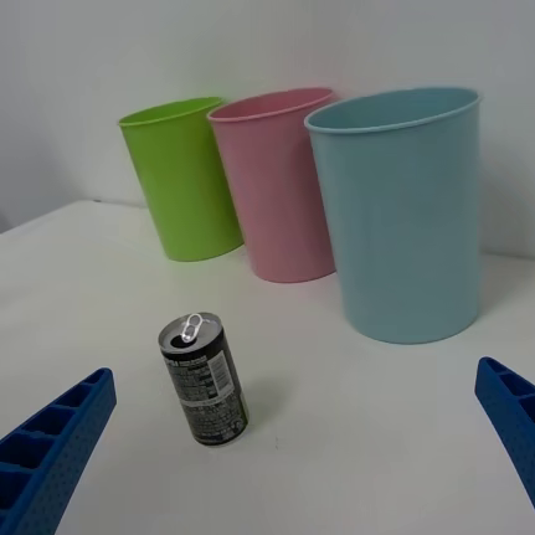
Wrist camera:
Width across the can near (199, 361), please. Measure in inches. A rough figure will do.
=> 2 inches
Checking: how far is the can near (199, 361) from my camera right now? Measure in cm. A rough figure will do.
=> 38 centimetres
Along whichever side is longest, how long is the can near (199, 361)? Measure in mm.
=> 113 millimetres
